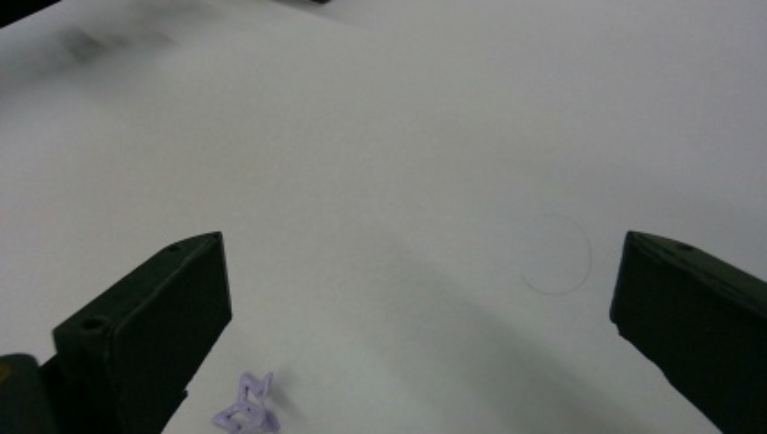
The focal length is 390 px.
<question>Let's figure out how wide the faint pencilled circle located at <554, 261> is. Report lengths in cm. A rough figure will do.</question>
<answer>3 centimeters.</answer>
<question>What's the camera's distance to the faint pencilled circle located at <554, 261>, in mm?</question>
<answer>157 millimeters.</answer>
